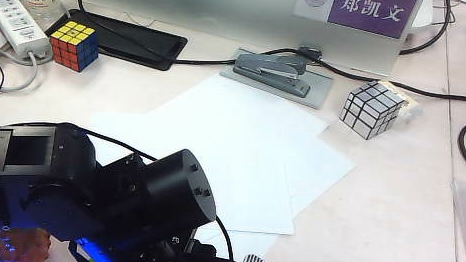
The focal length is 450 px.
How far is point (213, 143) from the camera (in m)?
0.698
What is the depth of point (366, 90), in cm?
71.1
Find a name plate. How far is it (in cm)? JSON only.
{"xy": [360, 6], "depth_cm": 75.3}
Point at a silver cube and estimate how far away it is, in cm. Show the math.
Location: (372, 107)
Edges: (355, 131), (385, 86)
Size in pixels = sqrt((385 - 355)**2 + (131 - 86)**2) = 54 px
True size ~ 8.3 cm
Depth = focal length * true size / size in pixels = 450 * 8.3 / 54 = 69.2 cm
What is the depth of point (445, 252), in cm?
57.7
